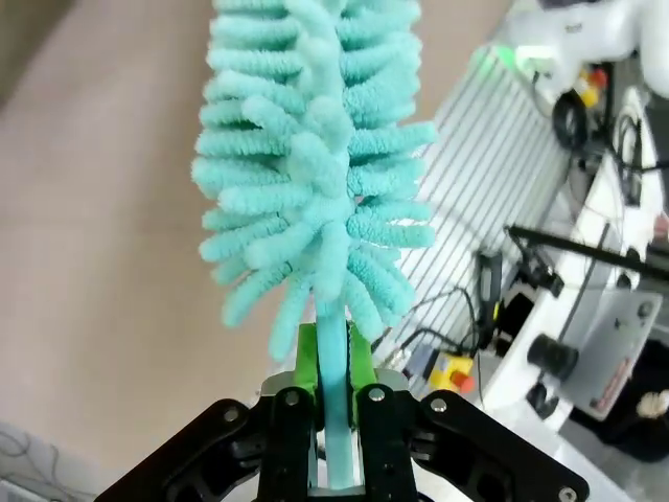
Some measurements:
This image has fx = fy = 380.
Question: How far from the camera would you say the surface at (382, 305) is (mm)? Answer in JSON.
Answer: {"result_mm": 118}

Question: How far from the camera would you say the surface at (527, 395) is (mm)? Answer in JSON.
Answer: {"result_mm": 838}

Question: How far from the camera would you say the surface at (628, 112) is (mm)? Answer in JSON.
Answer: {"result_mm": 757}

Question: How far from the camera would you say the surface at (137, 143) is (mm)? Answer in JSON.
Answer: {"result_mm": 316}

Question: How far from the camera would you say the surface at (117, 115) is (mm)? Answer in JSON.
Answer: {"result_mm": 299}

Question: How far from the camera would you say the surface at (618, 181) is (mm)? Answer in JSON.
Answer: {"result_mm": 797}

